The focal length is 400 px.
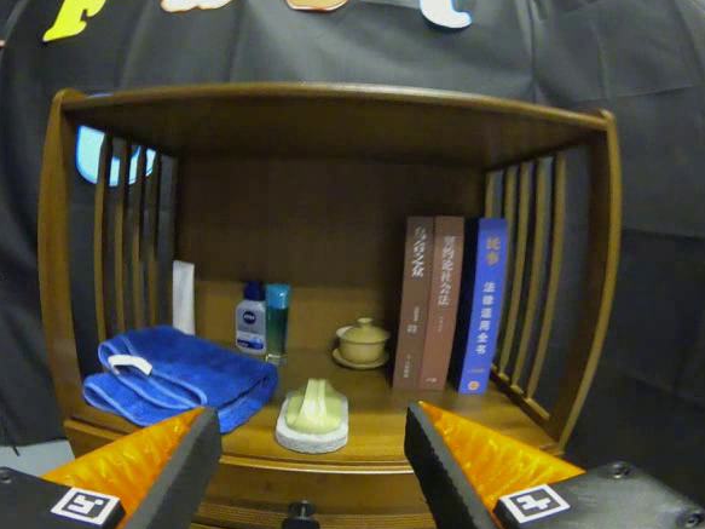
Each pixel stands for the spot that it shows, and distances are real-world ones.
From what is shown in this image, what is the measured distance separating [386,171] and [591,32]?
0.90 meters

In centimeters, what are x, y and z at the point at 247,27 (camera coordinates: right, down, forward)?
(-29.0, -78.8, 92.4)

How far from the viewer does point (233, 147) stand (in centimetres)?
51.4

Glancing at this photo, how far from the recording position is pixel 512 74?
3.466 feet

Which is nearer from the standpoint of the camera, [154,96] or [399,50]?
[154,96]

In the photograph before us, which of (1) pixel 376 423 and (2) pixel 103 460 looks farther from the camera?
(1) pixel 376 423

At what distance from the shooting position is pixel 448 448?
108 mm

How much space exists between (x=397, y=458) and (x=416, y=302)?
227 millimetres

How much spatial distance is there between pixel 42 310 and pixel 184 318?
28.4cm

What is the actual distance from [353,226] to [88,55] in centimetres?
105.4

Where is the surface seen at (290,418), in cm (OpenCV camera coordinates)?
(-5.8, 17.6, 36.5)

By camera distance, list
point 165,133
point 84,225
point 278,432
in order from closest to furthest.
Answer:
point 278,432 → point 165,133 → point 84,225

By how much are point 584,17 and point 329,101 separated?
44.43 inches

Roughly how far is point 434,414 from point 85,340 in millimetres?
1146

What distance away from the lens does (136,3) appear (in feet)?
2.76

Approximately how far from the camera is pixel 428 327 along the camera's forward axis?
50.4 cm

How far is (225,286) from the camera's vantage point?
2.131 feet

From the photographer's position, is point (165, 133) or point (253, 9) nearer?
point (165, 133)

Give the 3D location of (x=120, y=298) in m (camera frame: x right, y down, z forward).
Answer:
(-0.296, 0.053, 0.446)

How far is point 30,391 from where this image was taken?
977mm

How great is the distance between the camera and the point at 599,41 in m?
0.79

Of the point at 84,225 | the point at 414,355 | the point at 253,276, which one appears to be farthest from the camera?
the point at 84,225

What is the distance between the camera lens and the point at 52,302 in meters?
0.30
